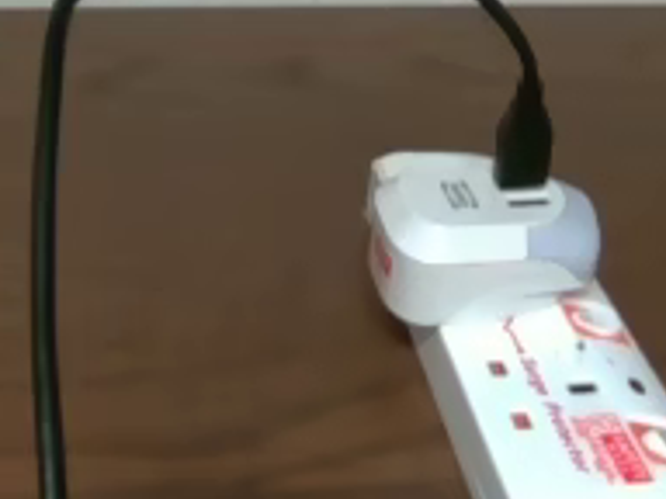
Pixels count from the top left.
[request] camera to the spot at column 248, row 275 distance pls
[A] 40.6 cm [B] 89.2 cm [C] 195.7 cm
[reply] A
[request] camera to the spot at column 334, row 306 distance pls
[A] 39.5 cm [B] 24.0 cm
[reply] A
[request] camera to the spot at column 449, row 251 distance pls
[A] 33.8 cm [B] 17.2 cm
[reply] A
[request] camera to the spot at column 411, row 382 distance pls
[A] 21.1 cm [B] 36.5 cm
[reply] B
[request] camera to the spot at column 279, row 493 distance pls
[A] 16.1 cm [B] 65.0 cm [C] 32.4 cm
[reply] C
